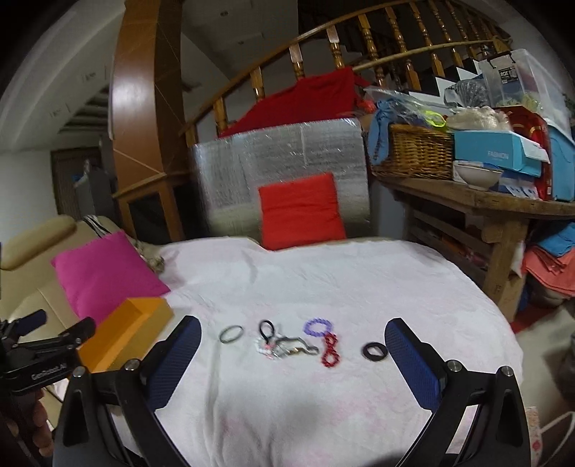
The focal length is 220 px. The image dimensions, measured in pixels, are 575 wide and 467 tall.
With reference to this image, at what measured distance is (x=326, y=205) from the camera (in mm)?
1077

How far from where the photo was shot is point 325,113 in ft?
3.331

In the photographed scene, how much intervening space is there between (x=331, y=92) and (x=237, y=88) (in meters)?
0.573

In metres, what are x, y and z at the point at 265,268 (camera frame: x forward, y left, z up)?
(0.771, 0.088, -0.053)

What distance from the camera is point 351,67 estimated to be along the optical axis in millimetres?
915

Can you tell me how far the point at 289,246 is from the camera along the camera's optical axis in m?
1.022

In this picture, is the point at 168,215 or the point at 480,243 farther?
the point at 168,215

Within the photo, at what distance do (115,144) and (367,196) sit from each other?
5.127 ft

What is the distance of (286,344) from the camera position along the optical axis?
413 mm

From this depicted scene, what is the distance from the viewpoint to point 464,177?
0.510 m

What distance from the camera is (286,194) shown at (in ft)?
3.708

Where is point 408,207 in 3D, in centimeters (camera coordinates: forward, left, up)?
(115.6, -69.8, 27.2)

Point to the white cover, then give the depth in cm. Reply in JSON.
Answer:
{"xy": [323, 280], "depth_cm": 63.2}

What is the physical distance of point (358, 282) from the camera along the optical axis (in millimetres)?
586

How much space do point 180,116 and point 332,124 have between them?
97.1cm

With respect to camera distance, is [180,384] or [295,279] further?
[295,279]

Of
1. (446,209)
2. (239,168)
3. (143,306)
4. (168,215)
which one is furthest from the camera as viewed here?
(239,168)

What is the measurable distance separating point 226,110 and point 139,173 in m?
0.639
